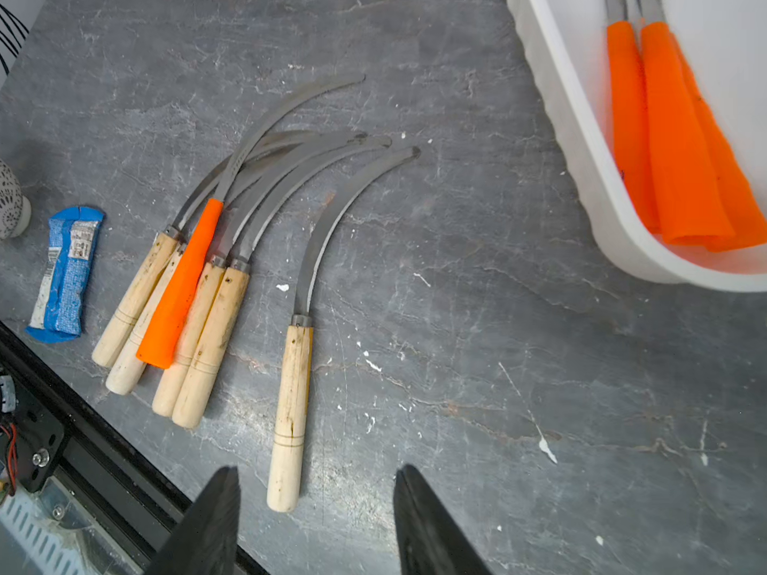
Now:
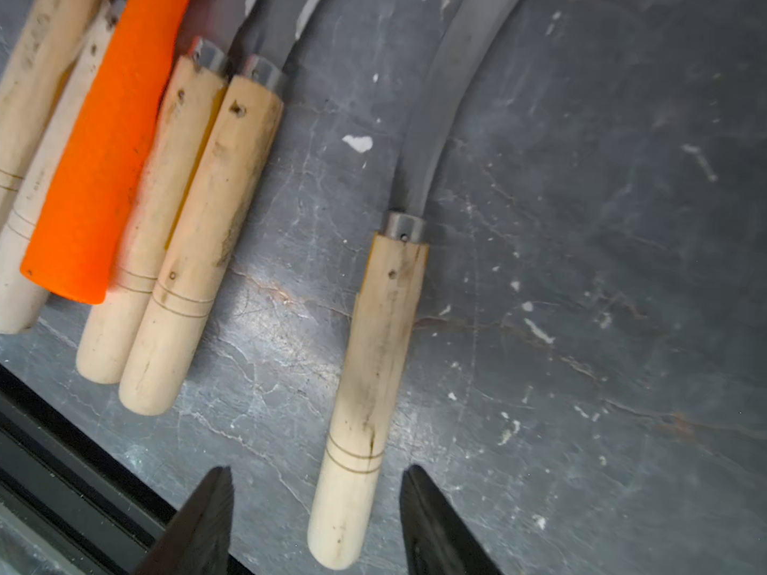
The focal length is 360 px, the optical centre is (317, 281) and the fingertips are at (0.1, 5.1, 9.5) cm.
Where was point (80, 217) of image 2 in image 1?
[162, 330]
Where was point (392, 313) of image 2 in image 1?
[295, 359]
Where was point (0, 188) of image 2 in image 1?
[127, 324]
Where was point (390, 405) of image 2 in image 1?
[300, 408]
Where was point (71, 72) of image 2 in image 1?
[162, 273]
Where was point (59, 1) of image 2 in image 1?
[160, 247]
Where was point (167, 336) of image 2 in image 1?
[196, 383]
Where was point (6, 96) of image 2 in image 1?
[135, 285]
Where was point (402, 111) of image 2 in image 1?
[298, 272]
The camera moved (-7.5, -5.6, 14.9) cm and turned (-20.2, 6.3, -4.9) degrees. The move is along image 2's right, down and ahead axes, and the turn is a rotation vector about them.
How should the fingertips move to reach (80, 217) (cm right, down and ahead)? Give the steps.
Same point in image 1: (162, 330)
Lens distortion: small, but non-square pixels can throw off triangulation
Depth by eye: about 12.4 cm
Right of the camera = (x - centre x) * depth / focal length = (80 - 317) * 12.4 / 360 = -8.2 cm
Down from the camera = (y - centre y) * depth / focal length = (217 - 281) * 12.4 / 360 = -2.2 cm
Offset = (right, down, depth) - fingertips = (-8.2, -2.2, 12.4) - (0.1, 5.1, 9.5) = (-8.3, -7.3, 2.9) cm
Would the fingertips close on that exact spot? no
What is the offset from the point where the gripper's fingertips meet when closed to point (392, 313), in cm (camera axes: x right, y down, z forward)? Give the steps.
Same point in image 1: (295, 359)
Lens distortion: small
Without the rotation = (295, 359) rotated by (20.2, -6.3, 4.9) degrees = (254, 227)
Disparity in x = 254 - 392 = -138 px
Pixels from centre = 254 - 317 = -63 px
Depth = (focal length * move right - pixels from centre * move ahead) / disparity = (360 * (-7.5) - (-63) * 14.9) / (-138) = (-2700 - (-938.7)) / (-138) = -1761.3 / (-138) = 12.8 cm
Right of the camera = (x - centre x) * depth / focal length = (392 - 317) * 12.8 / 360 = 2.7 cm
Down from the camera = (y - centre y) * depth / focal length = (313 - 281) * 12.8 / 360 = 1.1 cm
Offset = (right, down, depth) - fingertips = (2.7, 1.1, 12.8) - (0.1, 5.1, 9.5) = (2.6, -4.0, 3.3) cm
Would the fingertips close on that exact spot? no
